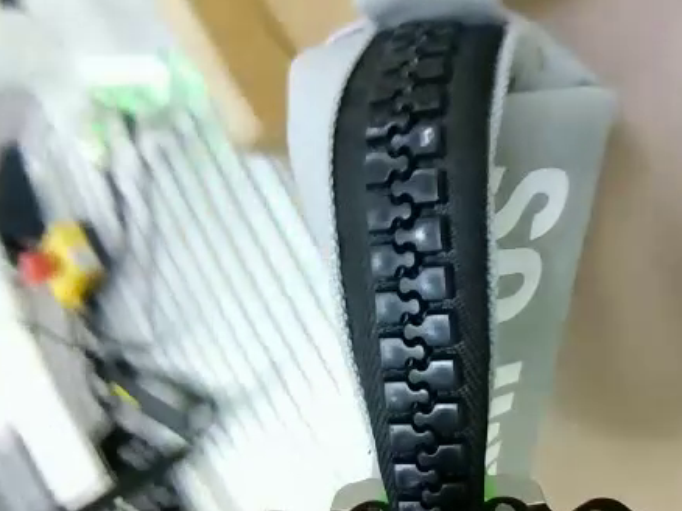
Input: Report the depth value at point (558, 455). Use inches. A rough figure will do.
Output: 11 in
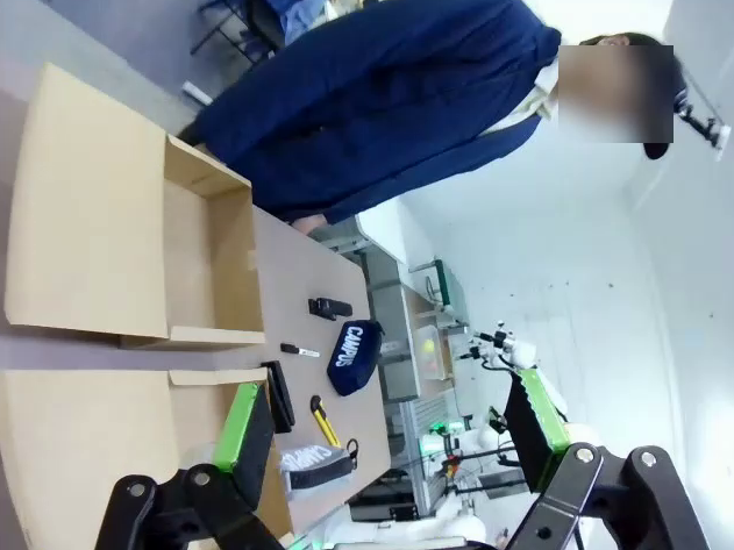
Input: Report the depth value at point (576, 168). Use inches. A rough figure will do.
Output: 121 in
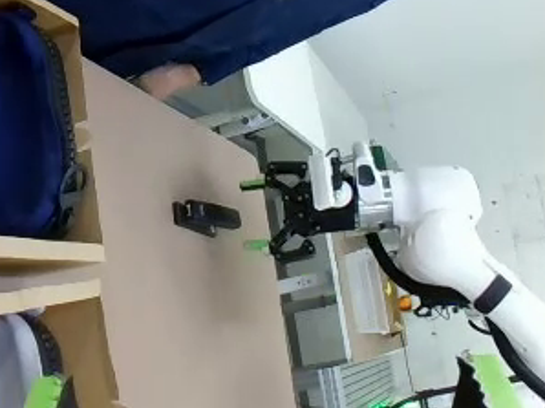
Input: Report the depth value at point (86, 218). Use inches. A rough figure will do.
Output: 23 in
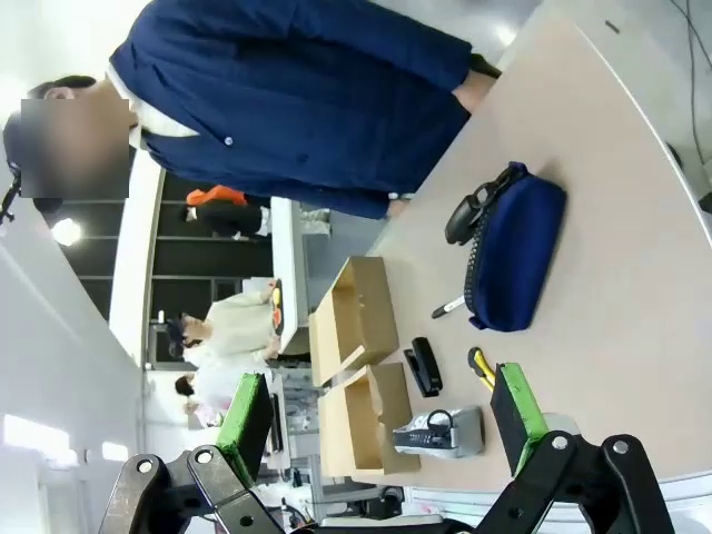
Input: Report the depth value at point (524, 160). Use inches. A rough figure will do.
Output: 21 in
